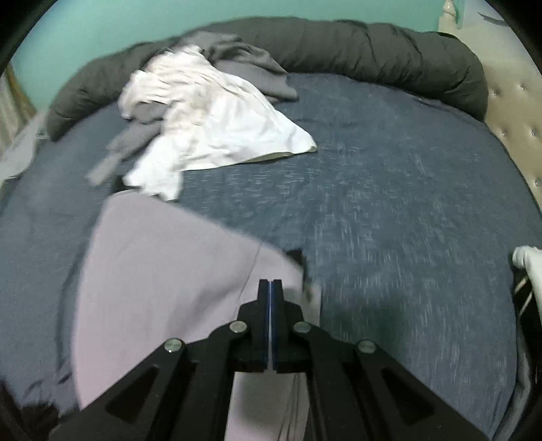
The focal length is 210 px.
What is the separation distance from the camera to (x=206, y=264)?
14.9 centimetres

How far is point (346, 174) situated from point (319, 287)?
5.89 inches

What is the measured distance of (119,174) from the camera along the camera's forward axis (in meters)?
0.304

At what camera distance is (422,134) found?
285mm

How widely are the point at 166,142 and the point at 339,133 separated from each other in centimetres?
29.8

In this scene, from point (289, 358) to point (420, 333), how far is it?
0.165 metres

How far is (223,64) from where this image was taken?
350 millimetres

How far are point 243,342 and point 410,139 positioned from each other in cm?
38.7

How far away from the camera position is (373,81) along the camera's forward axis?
0.412 metres

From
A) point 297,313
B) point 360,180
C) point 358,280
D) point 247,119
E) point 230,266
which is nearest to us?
point 297,313

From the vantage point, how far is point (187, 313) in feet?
0.447

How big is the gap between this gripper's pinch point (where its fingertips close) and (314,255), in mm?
82

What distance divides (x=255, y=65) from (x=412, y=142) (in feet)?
1.257

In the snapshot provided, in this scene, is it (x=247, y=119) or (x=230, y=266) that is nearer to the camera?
(x=230, y=266)

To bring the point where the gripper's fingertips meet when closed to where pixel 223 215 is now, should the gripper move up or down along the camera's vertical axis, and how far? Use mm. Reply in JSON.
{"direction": "up", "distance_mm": 55}

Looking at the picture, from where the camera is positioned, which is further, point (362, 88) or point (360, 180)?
point (362, 88)

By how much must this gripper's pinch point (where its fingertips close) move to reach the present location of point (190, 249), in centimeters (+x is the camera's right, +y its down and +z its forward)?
(-6.4, -2.3, 2.7)

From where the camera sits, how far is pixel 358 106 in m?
0.340

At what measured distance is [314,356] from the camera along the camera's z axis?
0.060 m

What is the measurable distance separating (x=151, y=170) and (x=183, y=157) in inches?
2.16

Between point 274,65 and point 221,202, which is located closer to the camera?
point 221,202

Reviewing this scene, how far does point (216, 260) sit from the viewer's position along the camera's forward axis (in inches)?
5.91

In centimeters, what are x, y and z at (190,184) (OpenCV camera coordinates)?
(-10.9, -6.6, 26.7)

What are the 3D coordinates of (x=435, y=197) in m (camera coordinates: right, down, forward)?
(0.225, -0.047, 0.215)

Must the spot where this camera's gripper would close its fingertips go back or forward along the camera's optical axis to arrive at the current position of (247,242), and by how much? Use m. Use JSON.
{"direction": "forward", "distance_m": 0.026}

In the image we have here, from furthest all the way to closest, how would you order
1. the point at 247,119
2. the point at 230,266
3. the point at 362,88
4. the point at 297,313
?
the point at 362,88, the point at 247,119, the point at 230,266, the point at 297,313

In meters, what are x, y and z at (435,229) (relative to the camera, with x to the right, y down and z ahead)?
(0.200, -0.004, 0.193)
